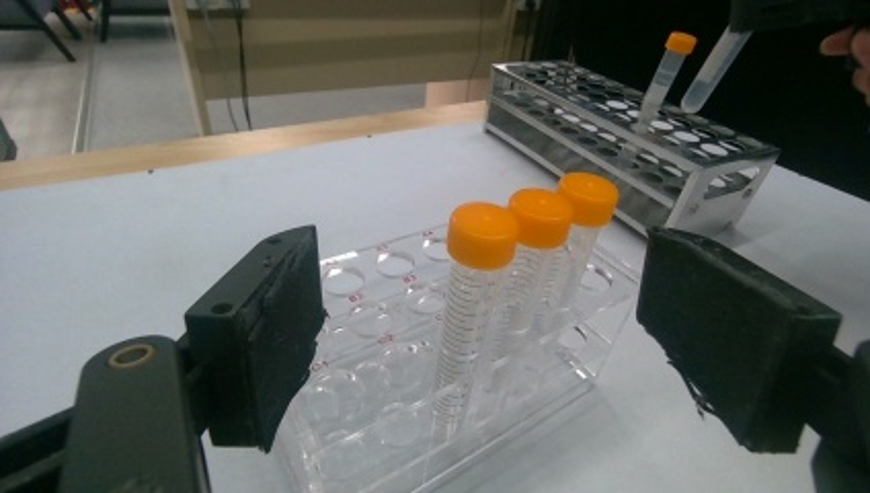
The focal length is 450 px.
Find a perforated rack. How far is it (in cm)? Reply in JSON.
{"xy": [686, 169], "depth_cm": 30.2}
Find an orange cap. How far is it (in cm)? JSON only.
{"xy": [481, 231], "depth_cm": 12.6}
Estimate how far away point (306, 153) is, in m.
0.418
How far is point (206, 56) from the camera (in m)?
1.359
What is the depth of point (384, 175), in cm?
39.9
